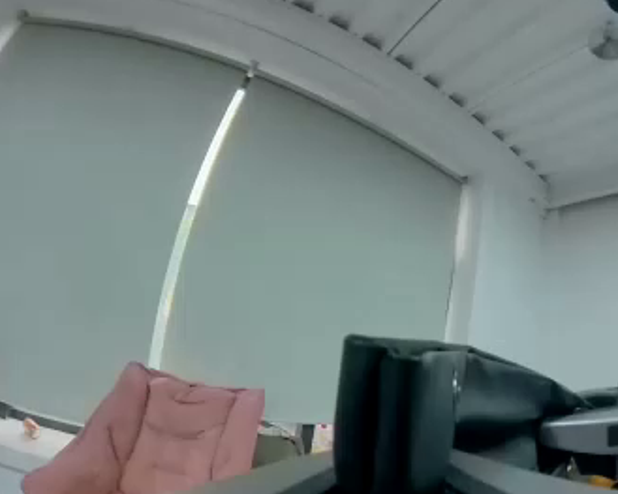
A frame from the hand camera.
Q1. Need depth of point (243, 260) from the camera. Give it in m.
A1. around 1.526 m

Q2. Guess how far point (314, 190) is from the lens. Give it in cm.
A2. around 173.1 cm

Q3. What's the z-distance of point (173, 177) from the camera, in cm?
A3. around 150.2 cm

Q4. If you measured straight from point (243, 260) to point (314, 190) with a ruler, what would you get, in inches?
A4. around 22.9 in

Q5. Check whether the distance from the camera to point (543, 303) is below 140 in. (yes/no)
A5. yes

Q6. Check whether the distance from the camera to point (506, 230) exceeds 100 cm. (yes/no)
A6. yes

